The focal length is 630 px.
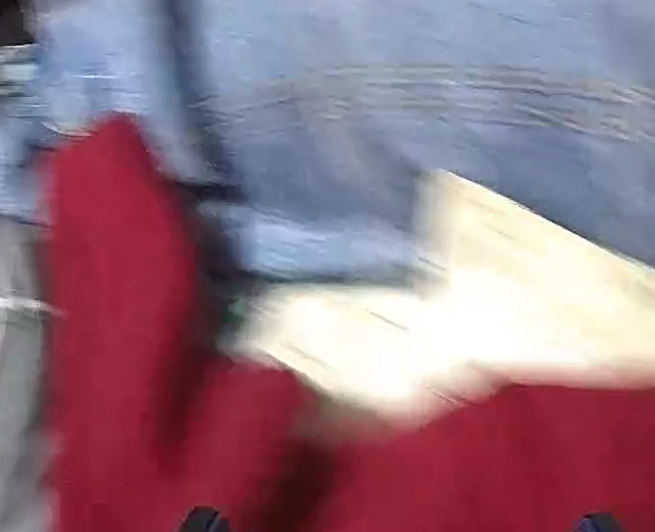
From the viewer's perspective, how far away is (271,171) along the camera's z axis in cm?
38.4

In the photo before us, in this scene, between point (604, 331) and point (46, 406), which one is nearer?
point (604, 331)

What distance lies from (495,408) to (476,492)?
1.63 inches

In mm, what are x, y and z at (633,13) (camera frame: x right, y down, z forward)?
(118, -105, 218)

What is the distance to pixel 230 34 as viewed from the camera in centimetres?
36.3

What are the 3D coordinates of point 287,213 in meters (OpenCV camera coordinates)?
(-0.025, -0.033, 0.394)

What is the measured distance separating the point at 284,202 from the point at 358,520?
9.04 inches

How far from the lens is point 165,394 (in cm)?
26.2

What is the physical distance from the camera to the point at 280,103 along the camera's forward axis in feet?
1.185

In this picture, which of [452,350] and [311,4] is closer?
[452,350]

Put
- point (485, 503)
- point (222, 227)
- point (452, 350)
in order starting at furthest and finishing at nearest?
point (222, 227) > point (452, 350) > point (485, 503)

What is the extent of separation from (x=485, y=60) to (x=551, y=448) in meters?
0.171

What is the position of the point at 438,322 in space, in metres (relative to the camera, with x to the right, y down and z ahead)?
(0.054, 0.027, 0.306)

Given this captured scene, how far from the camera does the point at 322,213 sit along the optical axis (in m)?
0.383

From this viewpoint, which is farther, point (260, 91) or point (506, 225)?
point (260, 91)

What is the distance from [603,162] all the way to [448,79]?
8.3 centimetres

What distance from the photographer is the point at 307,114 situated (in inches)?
13.89

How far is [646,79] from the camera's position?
8.74 inches

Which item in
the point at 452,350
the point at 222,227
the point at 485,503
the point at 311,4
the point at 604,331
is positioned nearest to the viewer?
the point at 485,503

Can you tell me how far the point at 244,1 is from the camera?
35.2cm

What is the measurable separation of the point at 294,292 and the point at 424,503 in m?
0.192

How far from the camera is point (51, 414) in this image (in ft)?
1.124

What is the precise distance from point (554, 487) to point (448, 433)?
4.7 centimetres
